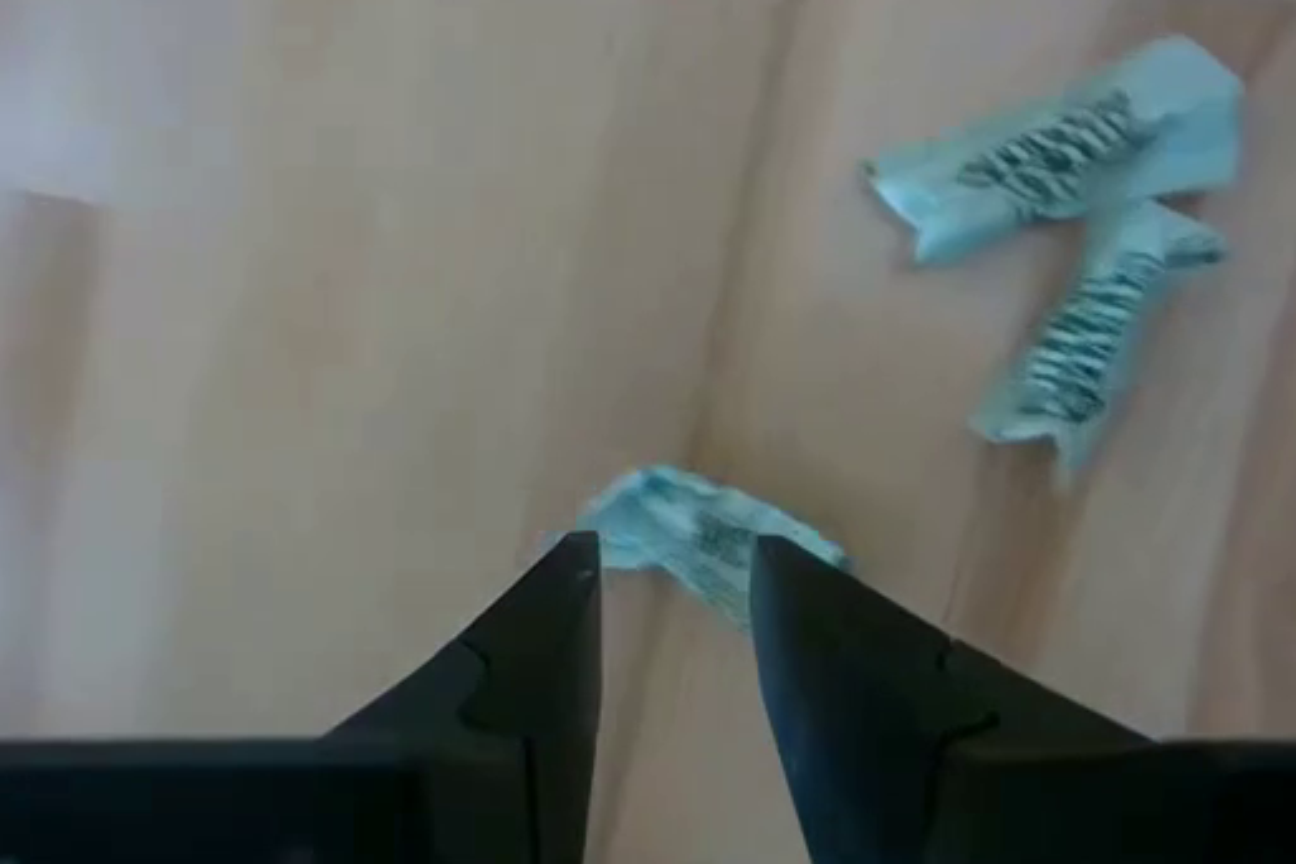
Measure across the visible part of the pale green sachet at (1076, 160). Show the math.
Actual span ~ 5.9 cm
Endpoints: (915, 228), (1241, 91)
Apparent span = sqrt((1241 - 915)**2 + (228 - 91)**2) = 354 px
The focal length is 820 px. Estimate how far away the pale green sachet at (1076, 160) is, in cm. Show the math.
Distance from the camera = focal length * actual span / apparent span = 820 * 5.9 / 354 = 13.7 cm
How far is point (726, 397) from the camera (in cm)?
16.2
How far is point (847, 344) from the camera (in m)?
0.157
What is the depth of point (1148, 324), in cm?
14.8
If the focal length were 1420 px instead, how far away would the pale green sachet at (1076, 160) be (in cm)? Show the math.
Distance from the camera = focal length * actual span / apparent span = 1420 * 5.9 / 354 = 23.7 cm
